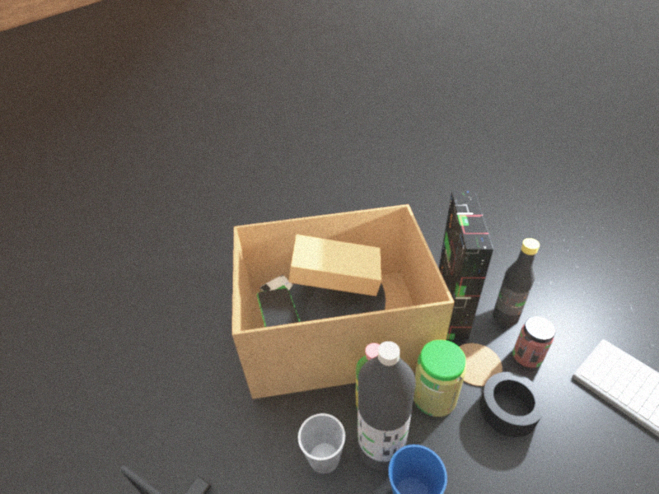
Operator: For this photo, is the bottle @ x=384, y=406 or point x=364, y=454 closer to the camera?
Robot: bottle @ x=384, y=406
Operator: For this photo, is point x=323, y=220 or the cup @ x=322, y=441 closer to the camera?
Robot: cup @ x=322, y=441
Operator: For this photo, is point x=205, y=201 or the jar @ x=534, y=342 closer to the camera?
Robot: jar @ x=534, y=342
